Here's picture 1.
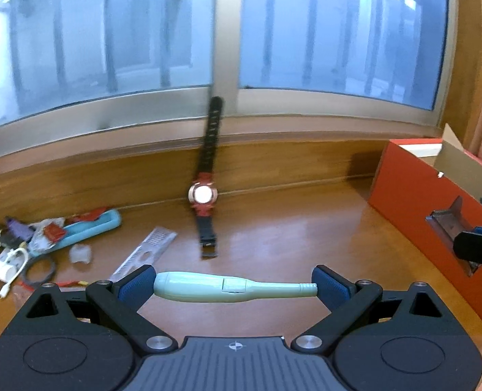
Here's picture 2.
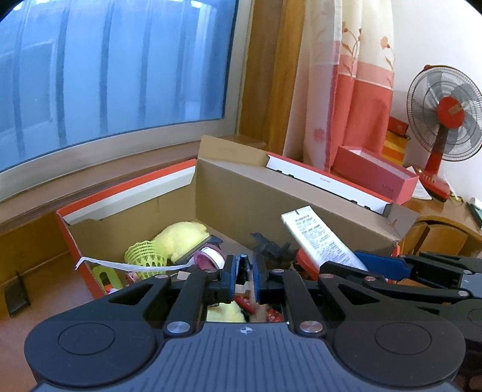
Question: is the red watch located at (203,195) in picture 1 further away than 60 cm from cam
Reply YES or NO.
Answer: NO

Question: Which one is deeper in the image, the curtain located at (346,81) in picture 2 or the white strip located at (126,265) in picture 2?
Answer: The curtain sits farther back.

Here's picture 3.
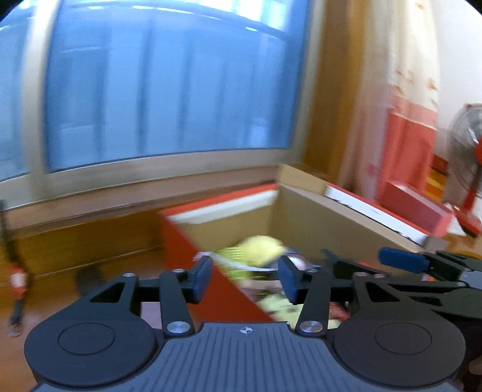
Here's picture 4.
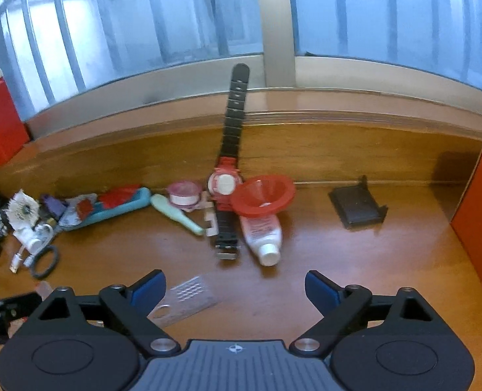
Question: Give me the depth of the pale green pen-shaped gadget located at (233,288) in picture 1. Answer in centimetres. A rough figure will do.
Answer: 13 cm, roughly.

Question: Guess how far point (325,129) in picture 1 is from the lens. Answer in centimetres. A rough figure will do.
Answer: Depth: 42 cm.

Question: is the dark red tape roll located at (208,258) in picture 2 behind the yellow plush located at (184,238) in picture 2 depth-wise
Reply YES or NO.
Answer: NO

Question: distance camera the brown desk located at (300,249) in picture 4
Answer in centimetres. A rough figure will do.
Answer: Maybe 23 cm.

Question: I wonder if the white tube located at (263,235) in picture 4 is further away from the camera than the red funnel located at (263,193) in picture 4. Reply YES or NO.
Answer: NO

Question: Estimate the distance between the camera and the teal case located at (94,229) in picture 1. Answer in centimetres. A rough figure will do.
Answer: 30 cm.

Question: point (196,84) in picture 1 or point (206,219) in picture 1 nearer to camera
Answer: Point (206,219) in picture 1, it seems.

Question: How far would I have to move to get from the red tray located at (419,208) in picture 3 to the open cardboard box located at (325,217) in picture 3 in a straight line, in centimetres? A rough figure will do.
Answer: My estimate is 51 cm.

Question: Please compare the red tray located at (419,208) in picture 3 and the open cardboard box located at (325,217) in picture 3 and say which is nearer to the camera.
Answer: The open cardboard box is closer to the camera.

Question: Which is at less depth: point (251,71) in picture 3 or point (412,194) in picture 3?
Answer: Pretty sure it's point (251,71) in picture 3.

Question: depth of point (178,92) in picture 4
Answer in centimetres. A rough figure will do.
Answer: Its depth is about 37 cm.

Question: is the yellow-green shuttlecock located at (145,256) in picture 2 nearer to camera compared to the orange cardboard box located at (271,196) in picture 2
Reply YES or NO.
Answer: YES

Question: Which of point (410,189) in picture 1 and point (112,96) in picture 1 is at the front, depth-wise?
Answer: That would be point (410,189) in picture 1.

